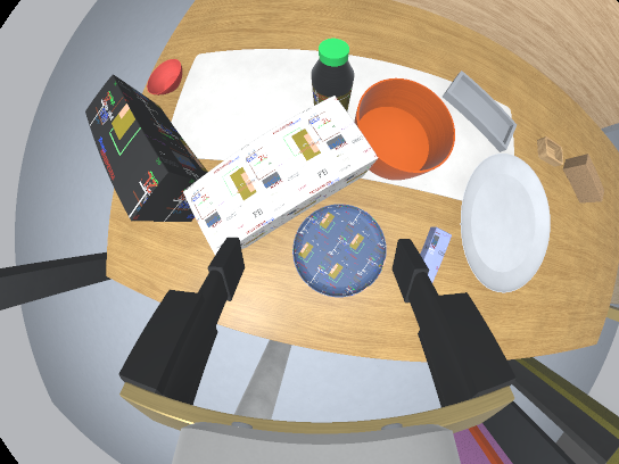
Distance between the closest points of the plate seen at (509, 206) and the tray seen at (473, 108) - 0.9 cm
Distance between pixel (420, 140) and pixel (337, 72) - 18.6 cm
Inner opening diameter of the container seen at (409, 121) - 12.7 cm
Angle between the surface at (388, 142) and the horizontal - 0°
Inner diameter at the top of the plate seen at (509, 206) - 24.1 cm
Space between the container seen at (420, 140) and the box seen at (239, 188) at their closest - 0.5 cm
